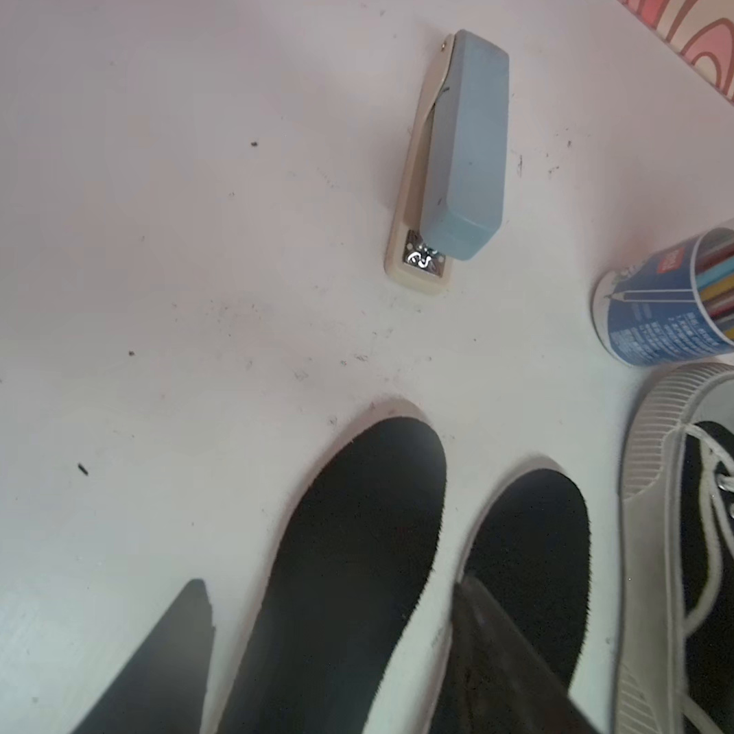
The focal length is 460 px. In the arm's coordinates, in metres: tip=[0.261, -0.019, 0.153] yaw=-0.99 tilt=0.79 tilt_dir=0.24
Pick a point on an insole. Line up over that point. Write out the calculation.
Insole: pixel (354, 555)
Where the gripper would land: (236, 531)
Gap right in the image ~ 0.060 m
Gap up in the image ~ -0.012 m
Image right, in the arm's axes = (cos(yaw), sin(yaw)) = (cos(-0.99), sin(-0.99)) = (0.549, -0.836)
Image up, in the arm's axes = (-sin(yaw), cos(yaw)) = (0.836, 0.549)
Move = gap right * image right + gap up * image up = 0.060 * (0.549, -0.836) + (-0.012) * (0.836, 0.549) = (0.023, -0.057) m
Target = tip + move = (0.261, -0.019) + (0.023, -0.057) = (0.284, -0.076) m
Distance to move = sqrt(0.023**2 + (-0.057)**2) = 0.061 m
Lined up already (within 0.02 m)? 0.061 >= 0.02, so no
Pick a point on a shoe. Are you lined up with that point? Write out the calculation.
Shoe: pixel (730, 649)
Where the gripper would land: (236, 531)
Gap right in the image ~ 0.234 m
Gap up in the image ~ -0.055 m
Image right, in the arm's axes = (cos(yaw), sin(yaw)) = (cos(-0.99), sin(-0.99)) = (0.549, -0.836)
Image up, in the arm's axes = (-sin(yaw), cos(yaw)) = (0.836, 0.549)
Move = gap right * image right + gap up * image up = 0.234 * (0.549, -0.836) + (-0.055) * (0.836, 0.549) = (0.082, -0.226) m
Target = tip + move = (0.261, -0.019) + (0.082, -0.226) = (0.343, -0.245) m
Distance to move = sqrt(0.082**2 + (-0.226)**2) = 0.240 m
Lined up (within 0.02 m)? 0.240 >= 0.02, so no
